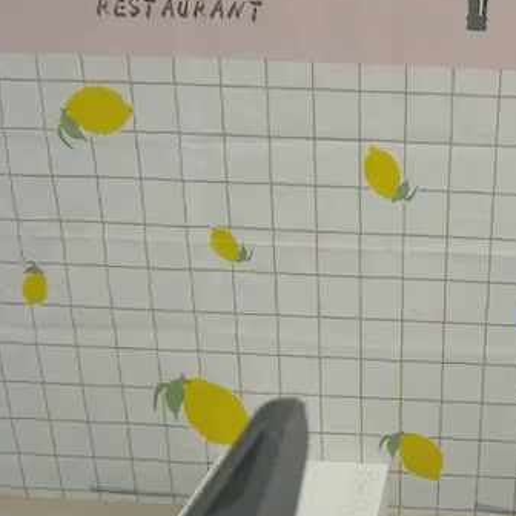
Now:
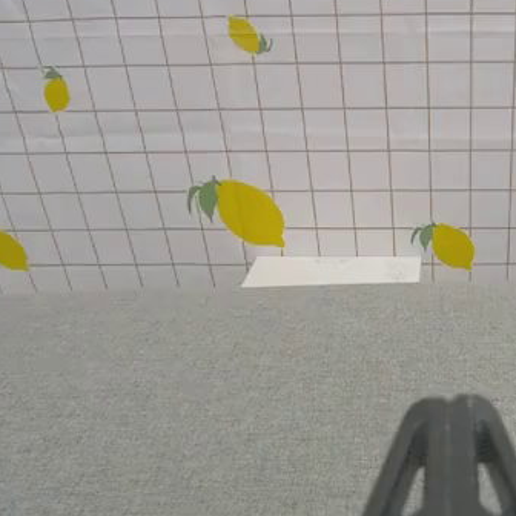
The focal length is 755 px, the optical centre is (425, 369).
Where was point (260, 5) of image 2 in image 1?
[243, 219]
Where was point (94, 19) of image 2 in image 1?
[81, 221]
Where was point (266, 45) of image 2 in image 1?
[246, 255]
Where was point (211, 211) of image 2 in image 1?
[176, 408]
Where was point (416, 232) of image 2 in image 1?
[385, 440]
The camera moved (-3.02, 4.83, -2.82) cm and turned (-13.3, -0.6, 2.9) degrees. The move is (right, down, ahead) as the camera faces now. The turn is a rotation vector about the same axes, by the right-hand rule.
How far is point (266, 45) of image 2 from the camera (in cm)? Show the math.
Match in image 1: (246, 255)
Lens distortion: small
Corrected for the turn = (246, 255) rotated by (13.3, 0.6, -2.9) degrees = (233, 76)
Shift in x = 233 - 266 = -33 px
Pixels from centre = 233 - 425 = -192 px
Depth = (focal length * move right - pixels from centre * move ahead) / shift = (755 * (-3.02) - (-192) * (-2.82)) / (-33) = (-2280.1 - 541.44) / (-33) = -2821.54 / (-33) = 85.5 cm
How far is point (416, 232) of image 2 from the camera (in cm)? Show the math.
Match in image 1: (385, 440)
Lens distortion: small
Corrected for the turn = (385, 440) rotated by (13.3, 0.6, -2.9) degrees = (392, 266)
Shift in y = 266 - 232 = 34 px
Pixels from centre = 266 - 369 = -103 px
Depth = (focal length * move down - pixels from centre * move ahead) / shift = (755 * 4.83 - (-103) * (-2.82)) / 34 = (3646.65 - 290.46) / 34 = 3356.19 / 34 = 98.7 cm
